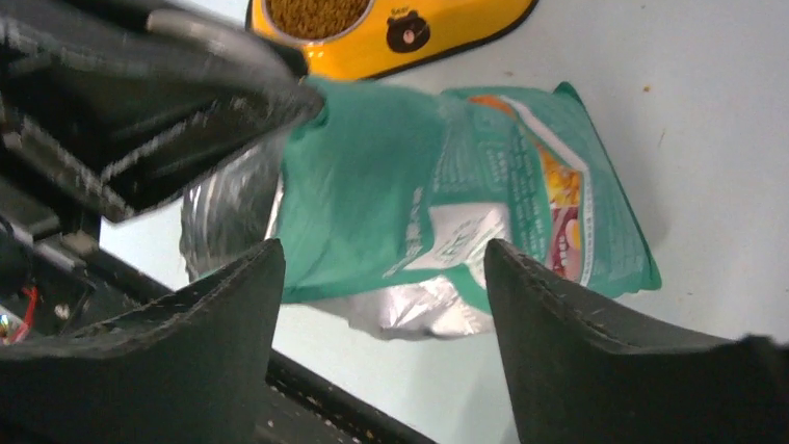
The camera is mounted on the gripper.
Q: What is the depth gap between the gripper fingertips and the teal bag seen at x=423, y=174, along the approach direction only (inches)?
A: About 2.8 inches along the axis.
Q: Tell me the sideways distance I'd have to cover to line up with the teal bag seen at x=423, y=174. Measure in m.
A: 0.019 metres to the right.
